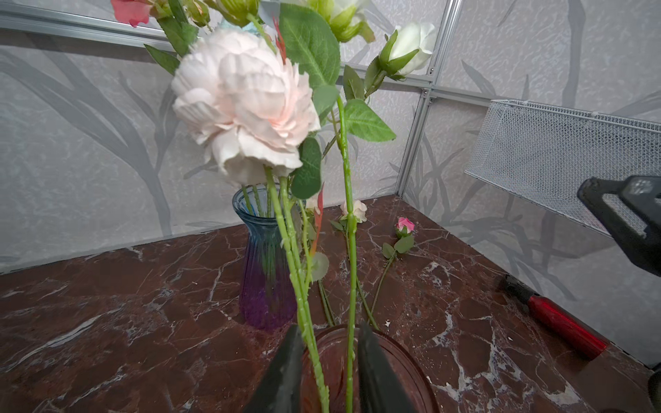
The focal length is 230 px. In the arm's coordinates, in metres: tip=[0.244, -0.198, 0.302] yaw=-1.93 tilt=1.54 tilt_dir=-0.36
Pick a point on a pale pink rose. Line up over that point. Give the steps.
Pale pink rose: pixel (244, 105)
Where the gripper would land: below the image
Error right in the image ≈ -0.046 m
Error up in the image ≈ 0.048 m
Image right, in the arm's axes = (cos(yaw), sin(yaw)) = (cos(-1.93), sin(-1.93)) = (-0.352, -0.936)
Image up, in the arm's axes = (-sin(yaw), cos(yaw)) = (0.936, -0.352)
Move = error right × image right + error up × image up = -0.046 × (-0.352, -0.936) + 0.048 × (0.936, -0.352) = (0.061, 0.026) m
New position = tip + move = (0.244, -0.198) + (0.061, 0.026) = (0.305, -0.172) m
Length of the move = √(0.061² + 0.026²) = 0.066 m
Lined up before moving (within 0.02 m)? 0.066 ≥ 0.02, so no
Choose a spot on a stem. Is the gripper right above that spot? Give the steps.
Stem: pixel (251, 18)
Where the gripper would land: below the image
Error right in the image ≈ -0.066 m
Error up in the image ≈ 0.130 m
Image right, in the arm's axes = (cos(yaw), sin(yaw)) = (cos(-1.93), sin(-1.93)) = (-0.352, -0.936)
Image up, in the arm's axes = (-sin(yaw), cos(yaw)) = (0.936, -0.352)
Move = error right × image right + error up × image up = -0.066 × (-0.352, -0.936) + 0.130 × (0.936, -0.352) = (0.145, 0.016) m
New position = tip + move = (0.244, -0.198) + (0.145, 0.016) = (0.389, -0.182) m
Length of the move = √(0.145² + 0.016²) = 0.146 m
Lined up (within 0.02 m)? 0.146 ≥ 0.02, so no
